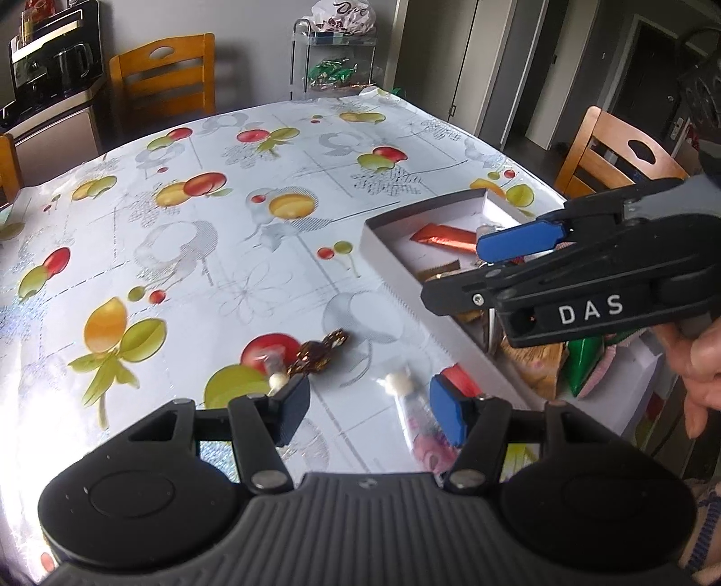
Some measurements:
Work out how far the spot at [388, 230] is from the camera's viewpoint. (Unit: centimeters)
The depth is 33.7 centimeters.
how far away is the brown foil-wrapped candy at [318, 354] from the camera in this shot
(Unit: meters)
About 0.246 meters.
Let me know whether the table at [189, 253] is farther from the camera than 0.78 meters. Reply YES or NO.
NO
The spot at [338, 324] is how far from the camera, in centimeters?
Depth: 28.1 centimeters.
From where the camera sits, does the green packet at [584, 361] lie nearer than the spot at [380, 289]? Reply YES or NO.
YES
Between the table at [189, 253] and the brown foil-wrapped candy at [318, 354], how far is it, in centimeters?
approx 18.6 centimeters
